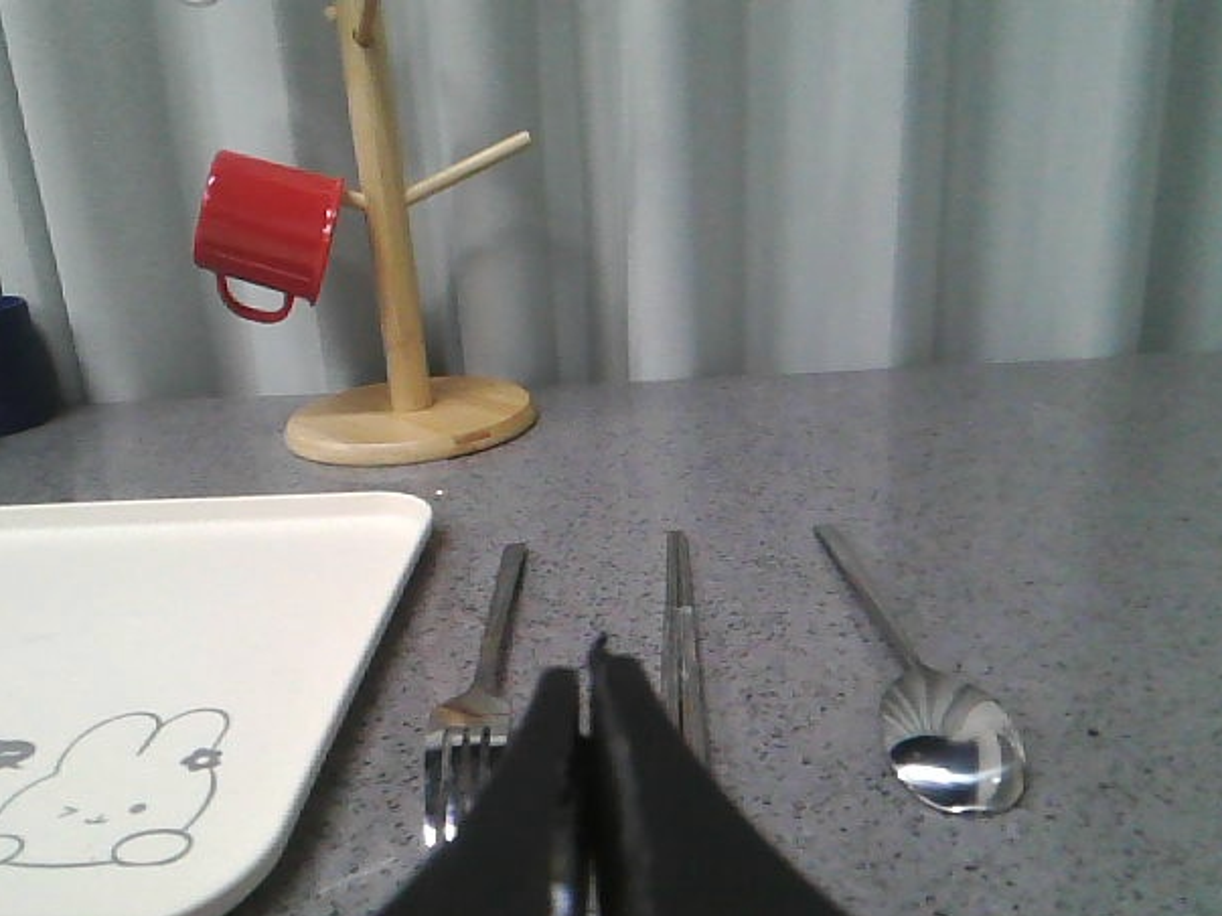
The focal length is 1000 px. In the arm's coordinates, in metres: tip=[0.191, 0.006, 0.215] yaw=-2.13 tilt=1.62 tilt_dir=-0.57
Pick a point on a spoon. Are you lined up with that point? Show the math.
Spoon: pixel (935, 710)
Where the gripper would land if lowered vertically: below the picture
Error right in the picture ≈ 0.092 m
Error up in the picture ≈ 0.157 m
Picture right, in the arm's axes = (cos(yaw), sin(yaw)) = (cos(-2.13), sin(-2.13)) = (-0.531, -0.848)
Picture up, in the arm's axes = (-sin(yaw), cos(yaw)) = (0.848, -0.531)
Move = error right × picture right + error up × picture up = 0.092 × (-0.531, -0.848) + 0.157 × (0.848, -0.531) = (0.084, -0.161) m
Goal = tip + move = (0.191, 0.006) + (0.084, -0.161) = (0.275, -0.155) m
Length of the move = √(0.084² + (-0.161)²) = 0.182 m
Lined up (within 0.02 m)? 0.182 ≥ 0.02, so no
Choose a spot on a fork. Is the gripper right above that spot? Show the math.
Fork: pixel (473, 698)
Where the gripper would land if lowered vertically: below the picture
Error right in the picture ≈ -0.042 m
Error up in the picture ≈ 0.160 m
Picture right, in the arm's axes = (cos(yaw), sin(yaw)) = (cos(-2.13), sin(-2.13)) = (-0.531, -0.848)
Picture up, in the arm's axes = (-sin(yaw), cos(yaw)) = (0.848, -0.531)
Move = error right × picture right + error up × picture up = -0.042 × (-0.531, -0.848) + 0.160 × (0.848, -0.531) = (0.158, -0.049) m
Goal = tip + move = (0.191, 0.006) + (0.158, -0.049) = (0.349, -0.043) m
Length of the move = √(0.158² + (-0.049)²) = 0.165 m
Lined up (within 0.02 m)? 0.165 ≥ 0.02, so no
